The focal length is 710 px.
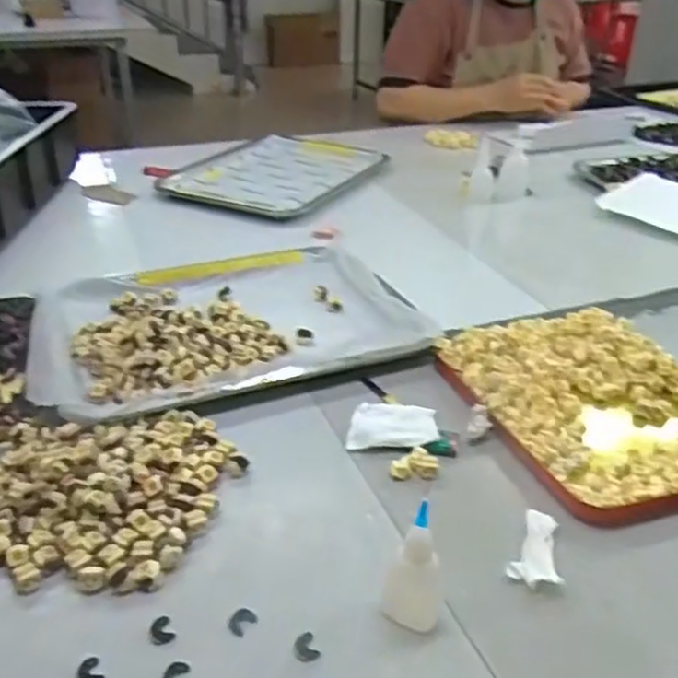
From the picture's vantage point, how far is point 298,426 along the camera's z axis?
23.42 inches

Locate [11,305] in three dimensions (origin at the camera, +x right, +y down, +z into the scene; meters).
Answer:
(-0.330, -0.034, 0.719)

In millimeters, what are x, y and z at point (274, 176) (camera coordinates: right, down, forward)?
(-105, -267, 1170)

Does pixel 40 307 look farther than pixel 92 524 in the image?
Yes

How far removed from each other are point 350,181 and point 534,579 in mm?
816

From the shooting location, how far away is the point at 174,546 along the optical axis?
0.462 meters

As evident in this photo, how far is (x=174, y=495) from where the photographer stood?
0.500m

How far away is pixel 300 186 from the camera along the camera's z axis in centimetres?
112.5

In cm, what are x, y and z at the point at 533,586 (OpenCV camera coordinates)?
(12.4, 15.7, 45.2)

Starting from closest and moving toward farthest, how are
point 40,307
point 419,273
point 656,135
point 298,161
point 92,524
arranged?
point 92,524 → point 40,307 → point 419,273 → point 298,161 → point 656,135

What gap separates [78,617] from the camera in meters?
0.433

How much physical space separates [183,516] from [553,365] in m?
0.357

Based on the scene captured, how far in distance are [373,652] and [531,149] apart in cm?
109.5

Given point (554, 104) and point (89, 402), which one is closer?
point (89, 402)

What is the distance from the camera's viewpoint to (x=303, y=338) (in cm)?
71.1

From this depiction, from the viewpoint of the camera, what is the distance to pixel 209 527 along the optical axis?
48.6cm

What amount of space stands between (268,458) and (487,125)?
1116mm

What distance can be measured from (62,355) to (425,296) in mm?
440

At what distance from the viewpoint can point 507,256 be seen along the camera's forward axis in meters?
1.172

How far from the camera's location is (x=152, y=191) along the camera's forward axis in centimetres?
109.4

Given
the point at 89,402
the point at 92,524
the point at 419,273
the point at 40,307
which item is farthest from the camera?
the point at 419,273

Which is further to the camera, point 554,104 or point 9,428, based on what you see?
point 554,104

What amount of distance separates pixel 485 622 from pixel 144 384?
34.3 centimetres
